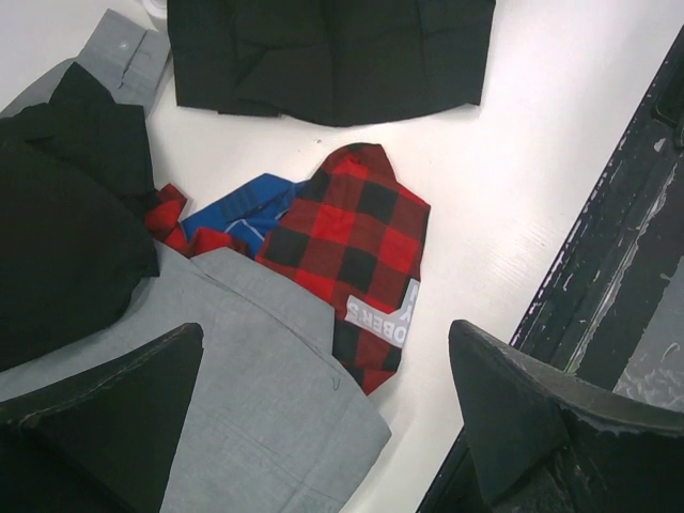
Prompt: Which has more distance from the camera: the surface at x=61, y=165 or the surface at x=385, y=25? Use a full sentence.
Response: Of the two, the surface at x=385, y=25 and the surface at x=61, y=165, the farther is the surface at x=385, y=25.

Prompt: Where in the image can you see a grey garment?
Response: x=267, y=384

